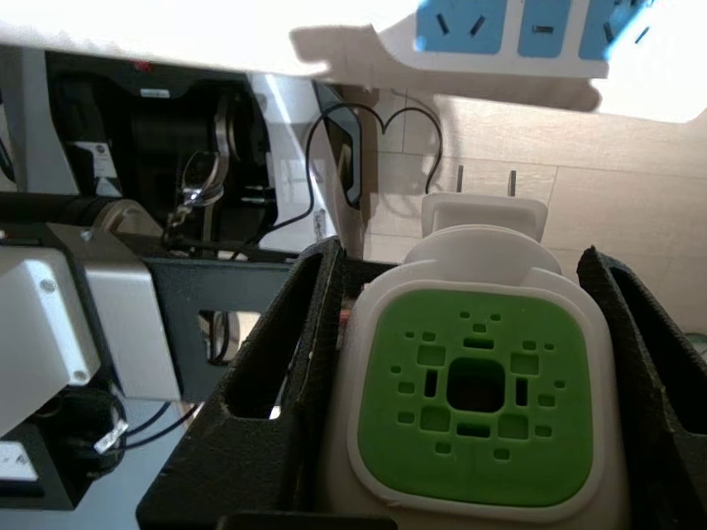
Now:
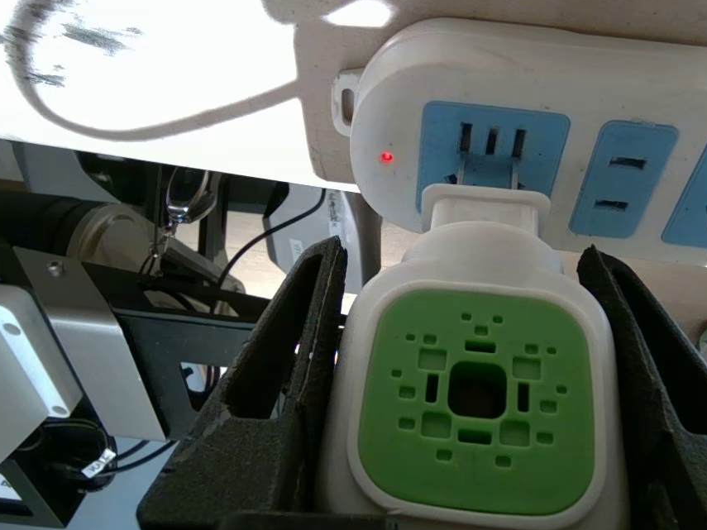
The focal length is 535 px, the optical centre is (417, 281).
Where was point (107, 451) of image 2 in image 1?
[120, 423]
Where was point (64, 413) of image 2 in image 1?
[85, 378]
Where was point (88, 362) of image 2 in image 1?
[115, 314]
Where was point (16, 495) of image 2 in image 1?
[31, 473]
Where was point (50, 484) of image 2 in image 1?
[64, 462]
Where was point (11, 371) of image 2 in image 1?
[42, 330]
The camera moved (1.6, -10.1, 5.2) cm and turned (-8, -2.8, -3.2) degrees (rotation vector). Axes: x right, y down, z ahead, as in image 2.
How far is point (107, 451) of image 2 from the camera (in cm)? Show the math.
Match in image 1: (120, 423)
Lens distortion: small
Without the rotation = (120, 423) rotated by (8, 2.8, 3.2) degrees = (155, 328)
Disparity in y = 328 - 451 = -123 px
Pixels from centre = 328 - 281 = 47 px
Depth = (focal length * move down - pixels from centre * move ahead) / disparity = (535 * (-10.1) - 47 * 5.2) / (-123) = (-5403.5 - 244.4) / (-123) = -5647.9 / (-123) = 45.9 cm
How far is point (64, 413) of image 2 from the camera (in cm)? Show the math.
Match in image 1: (85, 378)
Lens distortion: small
Without the rotation = (85, 378) rotated by (8, 2.8, 3.2) degrees = (121, 284)
Disparity in y = 284 - 413 = -129 px
Pixels from centre = 284 - 281 = 3 px
Depth = (focal length * move down - pixels from centre * move ahead) / disparity = (535 * (-10.1) - 3 * 5.2) / (-129) = (-5403.5 - 15.6) / (-129) = -5419.1 / (-129) = 42.0 cm
